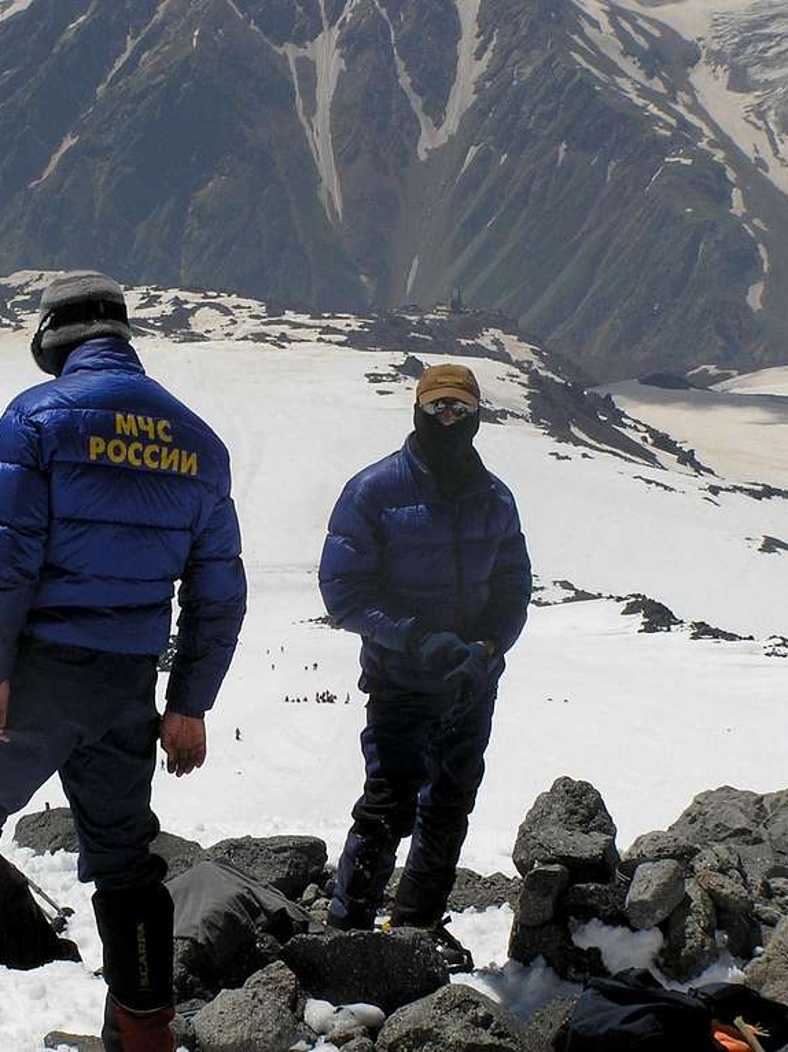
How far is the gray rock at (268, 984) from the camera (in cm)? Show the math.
Opposite edges: (243, 984), (300, 1004)
Physical span ≈ 22.6 cm
Span in the image = √((300 - 243)² + (1004 - 984)²) = 60 px
Focal length ≈ 1320 px
Distance = focal length · physical span / span in the image = 1320 · 22.6 / 60 = 497.2 cm
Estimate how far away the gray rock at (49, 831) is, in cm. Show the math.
Opposite edges: (13, 835), (76, 835)
Physical span ≈ 36.8 cm
Span in the image = 76 - 13 = 63 px
Distance = focal length · physical span / span in the image = 1320 · 36.8 / 63 = 771.0 cm
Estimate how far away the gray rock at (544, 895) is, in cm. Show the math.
Opposite edges: (551, 863), (530, 926)
Physical span ≈ 27.8 cm
Span in the image = √((551 - 530)² + (926 - 863)²) = 66 px
Distance = focal length · physical span / span in the image = 1320 · 27.8 / 66 = 556.0 cm
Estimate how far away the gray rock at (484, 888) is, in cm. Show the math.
Opposite edges: (452, 889), (516, 897)
Physical span ≈ 33.6 cm
Span in the image = √((516 - 452)² + (897 - 889)²) = 64 px
Distance = focal length · physical span / span in the image = 1320 · 33.6 / 64 = 693.0 cm
